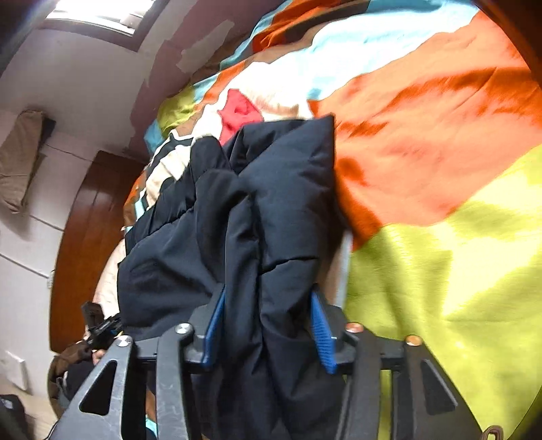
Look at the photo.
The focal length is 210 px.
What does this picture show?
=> A black gripper with blue parts is reaching towards a dark piece of fabric lying on a brightly coloured, patterned cover.
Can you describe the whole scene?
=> A dark, crumpled cloth lies on a cover with orange, yellow-green, pale blue and white areas, and a black gripper with blue parts comes in from the bottom of the view. To the left is a pale tiled floor with some brown items, and part of another dark mechanical device can be seen near the left edge. The view is tilted and curved at the edges, as with a wide-angle lens.
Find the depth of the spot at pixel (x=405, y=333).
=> 8.7 cm
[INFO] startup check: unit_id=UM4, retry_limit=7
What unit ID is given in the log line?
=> The unit ID is UM4.
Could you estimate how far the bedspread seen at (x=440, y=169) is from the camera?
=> 9.8 cm
